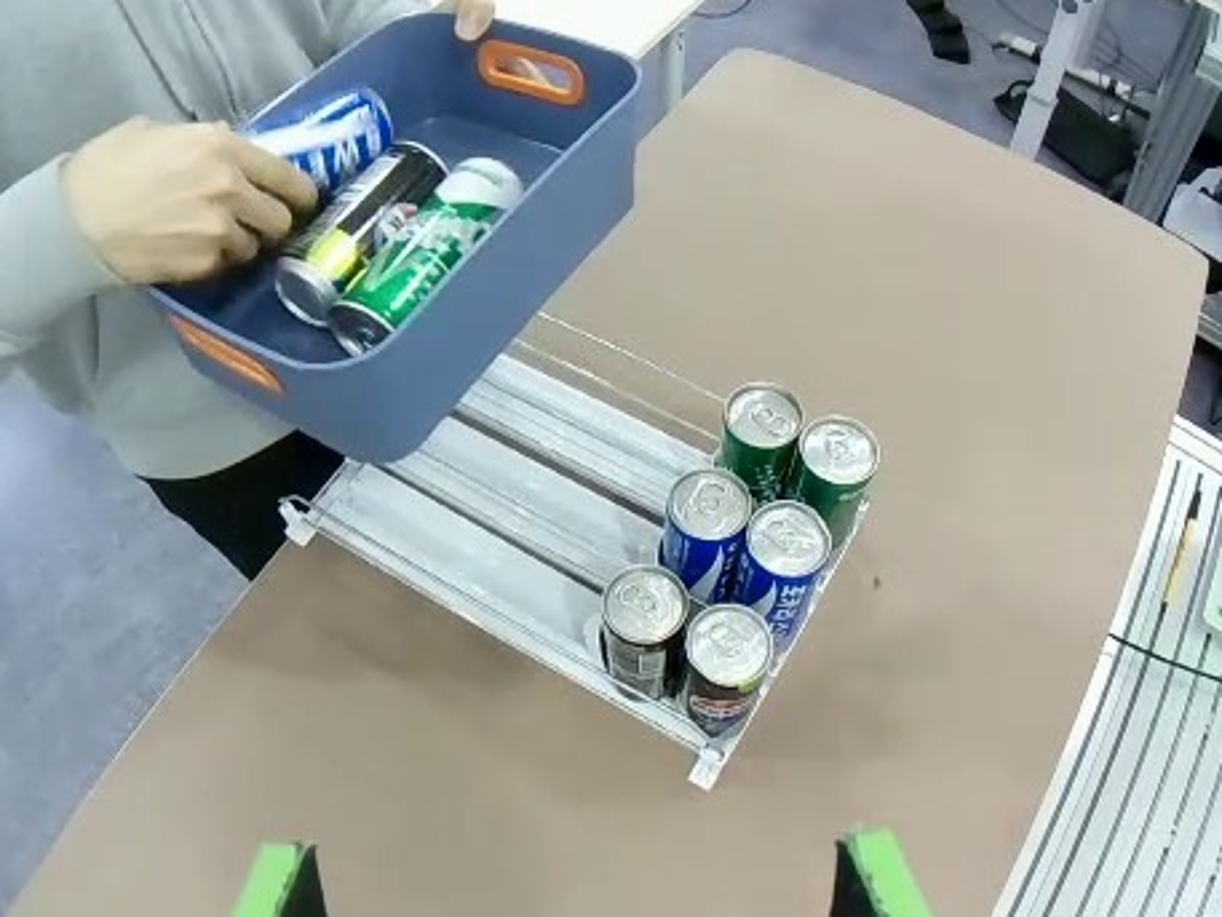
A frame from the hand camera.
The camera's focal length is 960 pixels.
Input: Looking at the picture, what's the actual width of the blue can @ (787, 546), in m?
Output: 0.045
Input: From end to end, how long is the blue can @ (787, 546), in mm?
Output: 72
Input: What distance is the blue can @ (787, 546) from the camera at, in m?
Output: 0.566
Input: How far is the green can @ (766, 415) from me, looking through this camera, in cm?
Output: 60.8
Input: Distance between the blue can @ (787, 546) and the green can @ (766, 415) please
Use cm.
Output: 9.5
